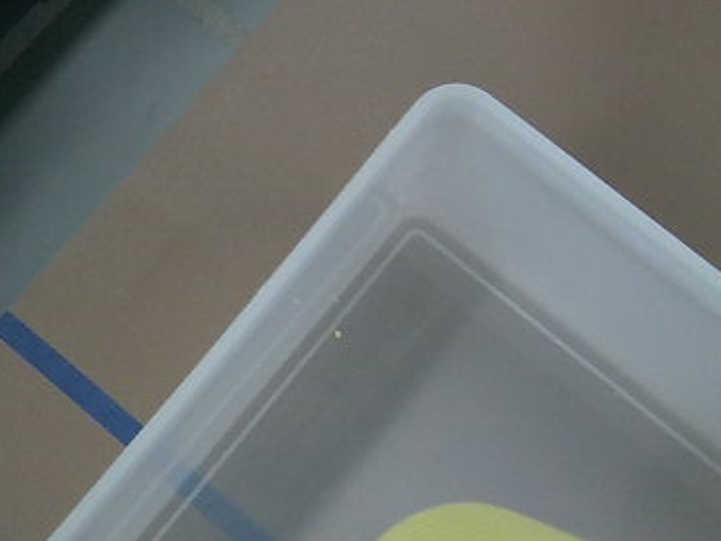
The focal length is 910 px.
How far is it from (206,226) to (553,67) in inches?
6.10

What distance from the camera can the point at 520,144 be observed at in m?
0.27

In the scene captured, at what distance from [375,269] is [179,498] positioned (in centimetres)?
11.4

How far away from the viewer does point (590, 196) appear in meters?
0.26

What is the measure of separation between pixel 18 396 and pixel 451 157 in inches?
7.22

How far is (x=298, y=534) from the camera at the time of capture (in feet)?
1.10

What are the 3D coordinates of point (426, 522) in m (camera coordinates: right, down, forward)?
(0.015, 0.059, 0.216)

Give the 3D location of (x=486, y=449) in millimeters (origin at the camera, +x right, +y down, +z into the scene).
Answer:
(47, 67, 346)

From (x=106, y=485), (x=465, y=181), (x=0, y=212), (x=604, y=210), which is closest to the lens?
(x=106, y=485)

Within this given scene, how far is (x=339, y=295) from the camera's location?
0.35m

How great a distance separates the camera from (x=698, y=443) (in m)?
0.35

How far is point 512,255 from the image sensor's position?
34.0cm

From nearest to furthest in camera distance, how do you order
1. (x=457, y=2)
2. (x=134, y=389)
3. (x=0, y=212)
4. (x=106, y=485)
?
(x=106, y=485) → (x=134, y=389) → (x=457, y=2) → (x=0, y=212)

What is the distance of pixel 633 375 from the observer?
0.35 m

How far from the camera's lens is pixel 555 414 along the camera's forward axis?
1.151ft

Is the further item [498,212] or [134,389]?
[134,389]

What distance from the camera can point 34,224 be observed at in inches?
45.77

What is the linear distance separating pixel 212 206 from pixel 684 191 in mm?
187

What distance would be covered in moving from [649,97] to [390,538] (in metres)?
0.24

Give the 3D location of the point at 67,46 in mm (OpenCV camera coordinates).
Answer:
(-397, -305, 1213)

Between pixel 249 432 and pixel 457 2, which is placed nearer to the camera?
pixel 249 432

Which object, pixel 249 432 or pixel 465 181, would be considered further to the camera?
pixel 249 432

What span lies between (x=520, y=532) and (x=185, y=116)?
8.95 inches
